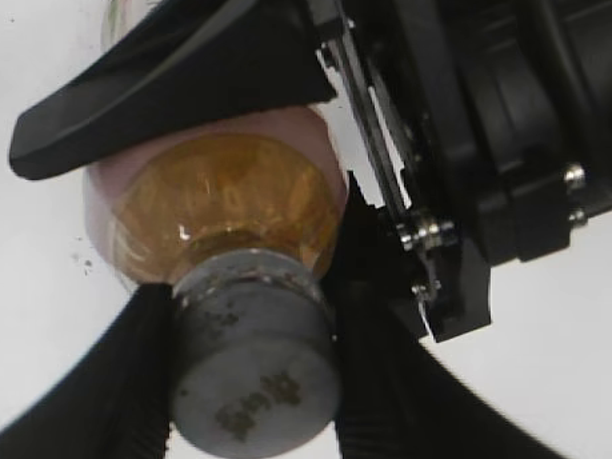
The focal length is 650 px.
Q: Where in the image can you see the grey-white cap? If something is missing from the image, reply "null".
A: (256, 374)
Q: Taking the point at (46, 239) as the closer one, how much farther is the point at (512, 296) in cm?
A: Something like 10.5 cm.
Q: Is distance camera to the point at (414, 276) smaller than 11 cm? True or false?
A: false
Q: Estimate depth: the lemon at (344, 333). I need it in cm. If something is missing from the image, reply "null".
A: null
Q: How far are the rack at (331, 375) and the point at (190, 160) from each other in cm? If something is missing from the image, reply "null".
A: null
